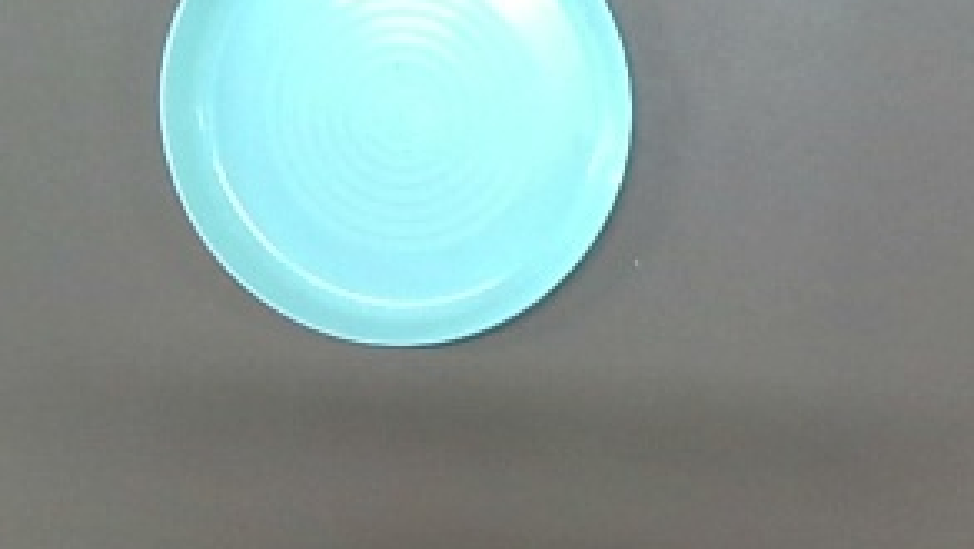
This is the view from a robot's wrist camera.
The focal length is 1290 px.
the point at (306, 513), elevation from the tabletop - 0.0 cm
